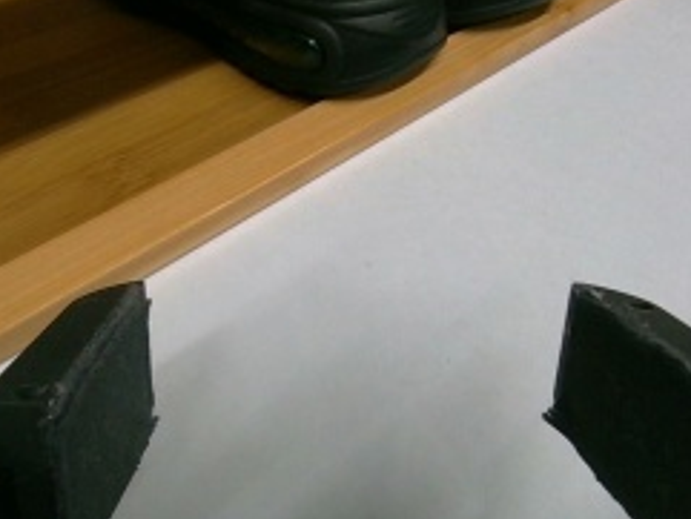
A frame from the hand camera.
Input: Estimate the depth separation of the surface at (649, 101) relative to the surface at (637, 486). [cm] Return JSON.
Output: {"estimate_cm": 16.2}
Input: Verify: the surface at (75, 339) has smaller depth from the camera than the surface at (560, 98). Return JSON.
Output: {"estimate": true}
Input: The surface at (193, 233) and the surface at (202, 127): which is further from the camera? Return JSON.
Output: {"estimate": "surface at (202, 127)"}
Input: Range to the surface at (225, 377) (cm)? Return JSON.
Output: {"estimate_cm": 14.6}
